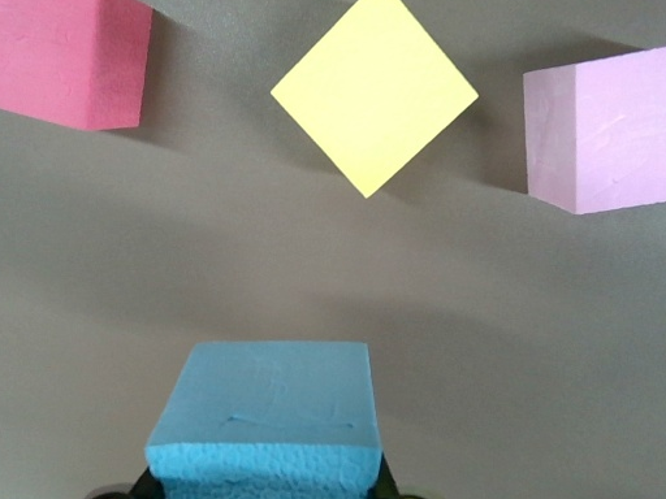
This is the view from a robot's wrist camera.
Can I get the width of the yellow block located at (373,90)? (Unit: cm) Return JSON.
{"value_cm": 6.0}
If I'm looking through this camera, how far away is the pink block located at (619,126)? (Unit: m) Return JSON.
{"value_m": 0.205}
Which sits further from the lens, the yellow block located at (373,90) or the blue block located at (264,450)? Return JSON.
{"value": "yellow block"}
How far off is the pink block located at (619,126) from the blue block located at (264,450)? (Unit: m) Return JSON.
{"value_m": 0.193}
